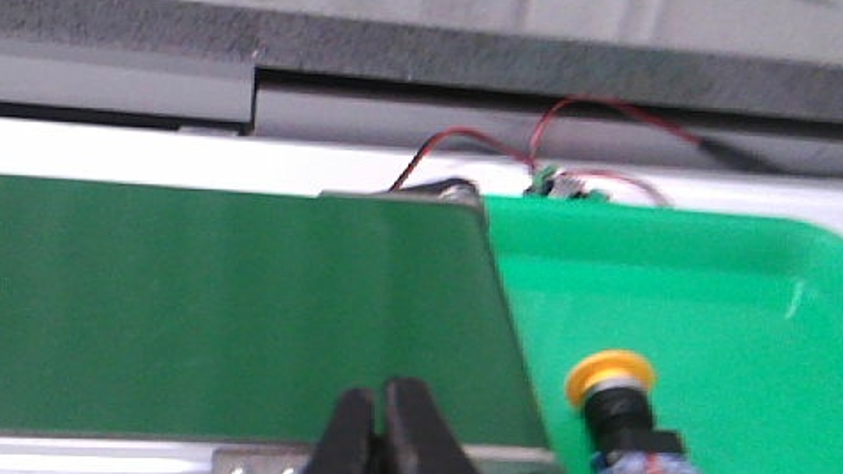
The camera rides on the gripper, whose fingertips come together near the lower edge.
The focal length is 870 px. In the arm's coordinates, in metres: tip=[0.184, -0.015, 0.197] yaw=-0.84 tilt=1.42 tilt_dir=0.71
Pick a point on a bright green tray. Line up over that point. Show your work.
Bright green tray: at (801, 375)
Spot straight below the gripper: below the image
Offset right in the image ≈ 0.220 m
Offset up in the image ≈ 0.254 m
Image right, in the arm's axes = (cos(yaw), sin(yaw)) = (cos(-0.84), sin(-0.84)) = (0.667, -0.745)
Image up, in the arm's axes = (-sin(yaw), cos(yaw)) = (0.745, 0.667)
Move = offset right × image right + offset up × image up = 0.220 × (0.667, -0.745) + 0.254 × (0.745, 0.667) = (0.336, 0.006) m
Goal = tip + move = (0.184, -0.015) + (0.336, 0.006) = (0.520, -0.009) m
Distance to move = √(0.336² + 0.006²) = 0.336 m
Already lined up (within 0.02 m)? 0.336 ≥ 0.02, so no
